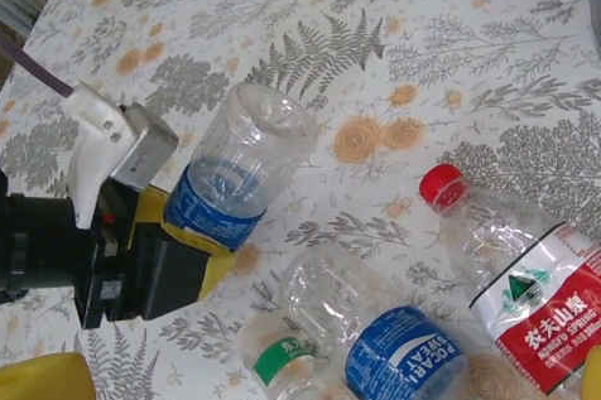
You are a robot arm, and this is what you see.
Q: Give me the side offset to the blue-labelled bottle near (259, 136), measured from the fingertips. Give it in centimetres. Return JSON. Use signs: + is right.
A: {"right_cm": -4.4}
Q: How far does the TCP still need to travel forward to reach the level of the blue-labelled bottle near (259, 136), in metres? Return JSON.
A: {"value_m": 0.218}
